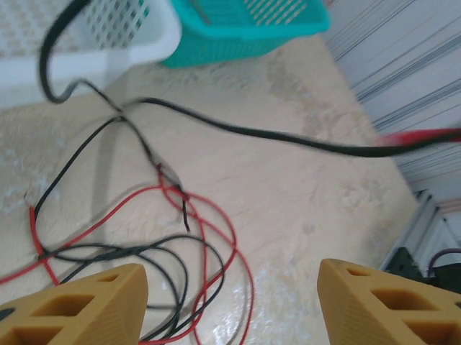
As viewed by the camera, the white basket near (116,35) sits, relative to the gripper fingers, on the left.
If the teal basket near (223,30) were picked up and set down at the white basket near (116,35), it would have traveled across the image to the left.
